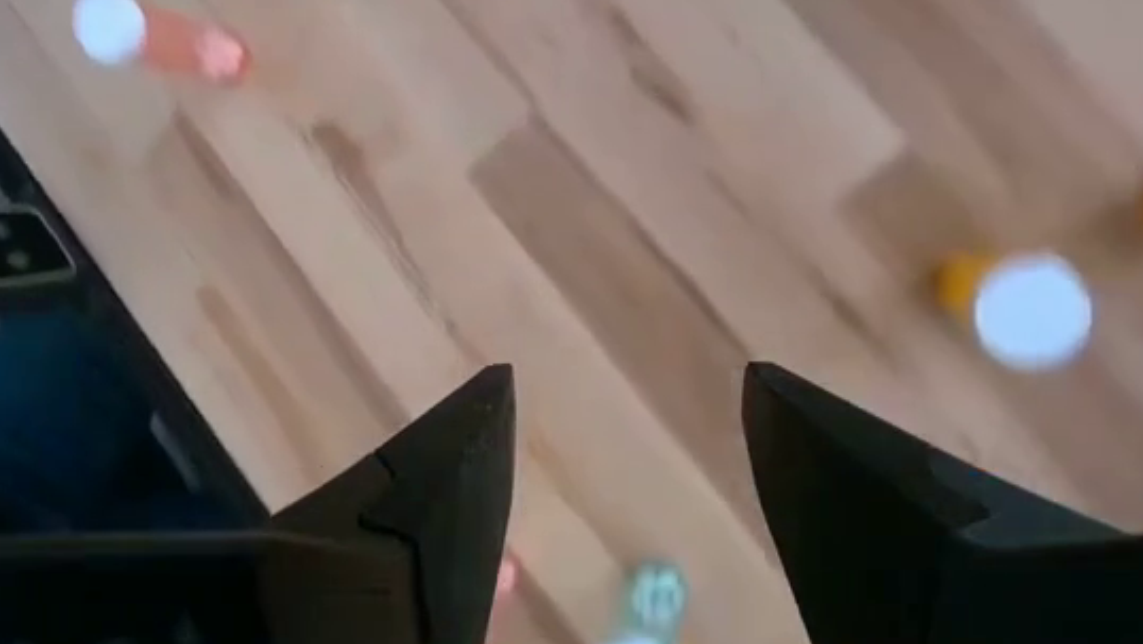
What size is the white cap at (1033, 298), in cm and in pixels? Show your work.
True size ≈ 3.0 cm
Edge pixels: (1033, 256), (1033, 370)
Size in pixels = 370 - 256 = 114 px
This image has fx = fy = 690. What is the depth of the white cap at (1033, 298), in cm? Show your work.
Depth = focal length · true size / size in pixels = 690 · 3.0 / 114 = 18.2 cm
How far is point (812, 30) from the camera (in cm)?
23.8
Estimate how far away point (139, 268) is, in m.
0.33
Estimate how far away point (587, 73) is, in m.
0.26
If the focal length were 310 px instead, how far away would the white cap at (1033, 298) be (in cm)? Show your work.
Depth = focal length · true size / size in pixels = 310 · 3.0 / 114 = 8.2 cm
